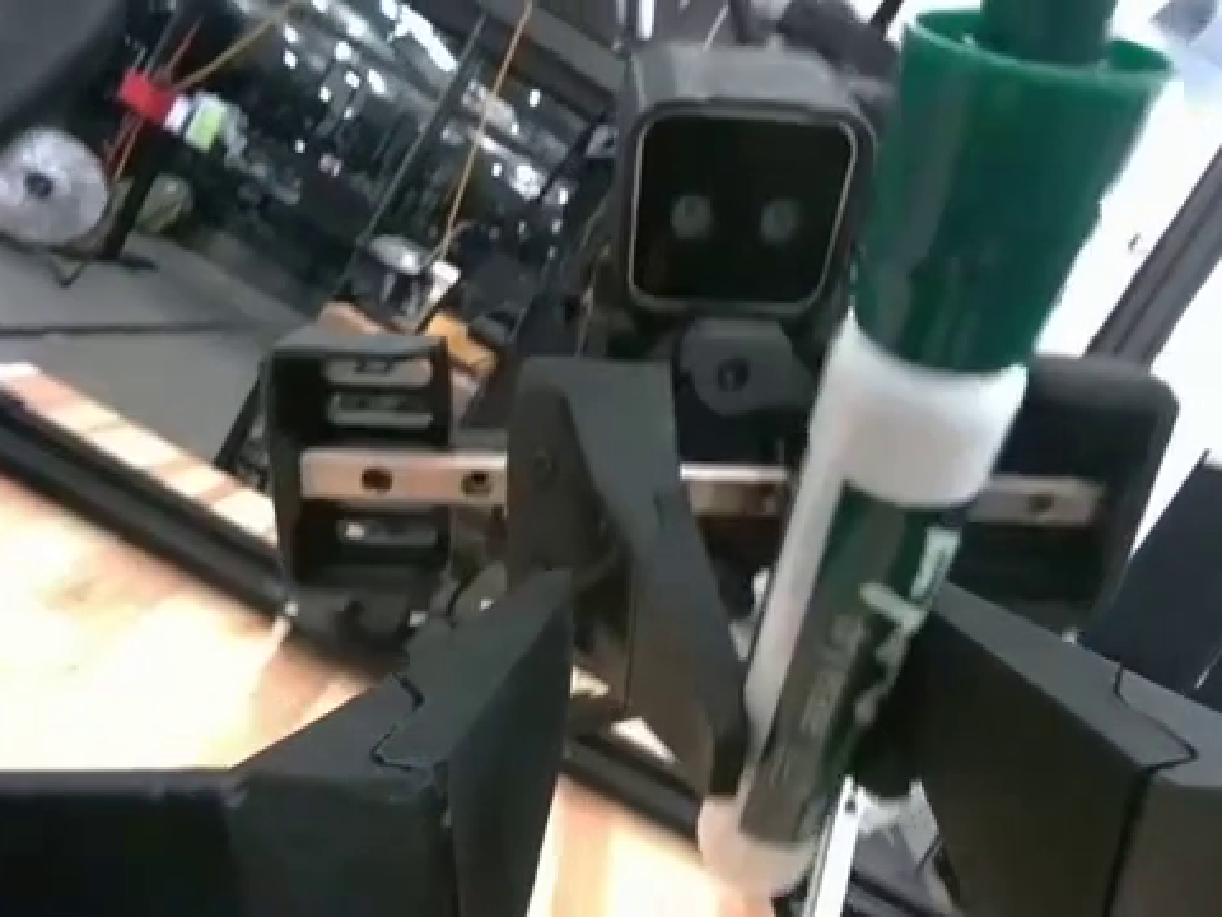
[INFO] the green cap located at column 1014, row 131 max extent: 0.9 in
[INFO] the green cap located at column 1014, row 131 physical width: 0.6 in
[INFO] the green cap located at column 1014, row 131 camera range: 2.2 in
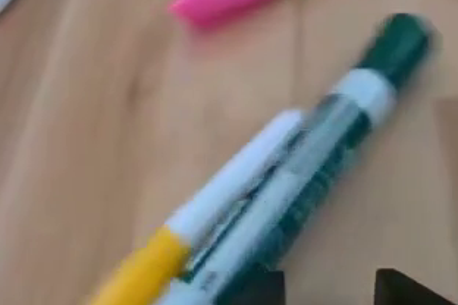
[INFO] the green cap camera range: 5.4 in
